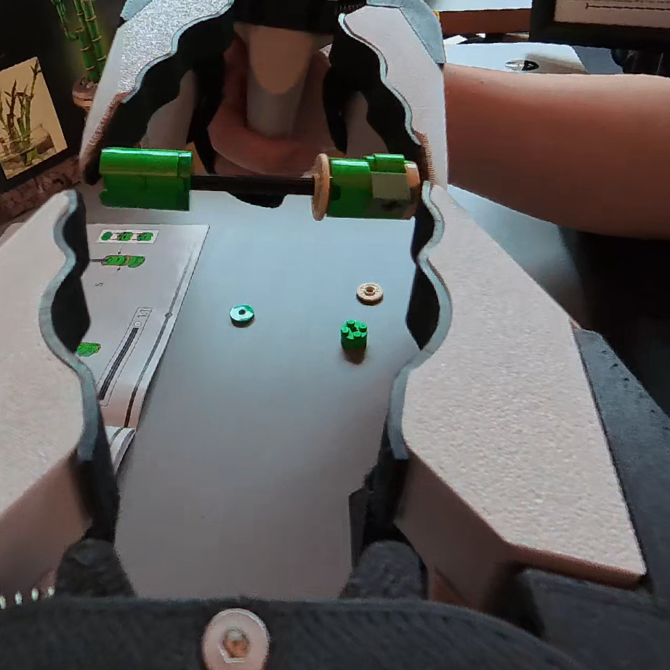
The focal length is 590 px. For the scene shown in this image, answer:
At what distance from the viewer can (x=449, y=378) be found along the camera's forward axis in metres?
0.086

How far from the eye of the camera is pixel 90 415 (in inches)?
2.94

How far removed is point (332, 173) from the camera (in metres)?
0.145

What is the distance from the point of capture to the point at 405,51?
0.183 m

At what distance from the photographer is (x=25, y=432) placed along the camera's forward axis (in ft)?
0.235

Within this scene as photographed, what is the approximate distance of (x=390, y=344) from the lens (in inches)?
14.46

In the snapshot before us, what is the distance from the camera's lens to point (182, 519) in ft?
0.946
